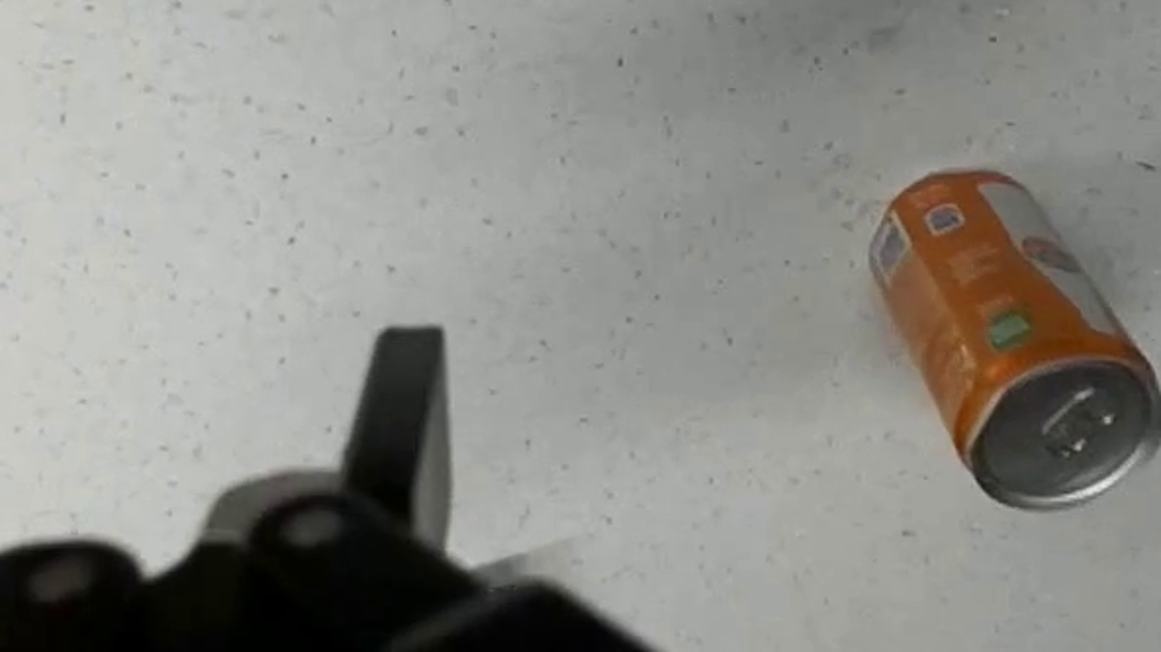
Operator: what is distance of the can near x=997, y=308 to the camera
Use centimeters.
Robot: around 40.0 cm
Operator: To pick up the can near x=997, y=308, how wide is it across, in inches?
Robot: around 2.2 in
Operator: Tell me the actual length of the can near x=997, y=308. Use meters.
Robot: around 0.104 m
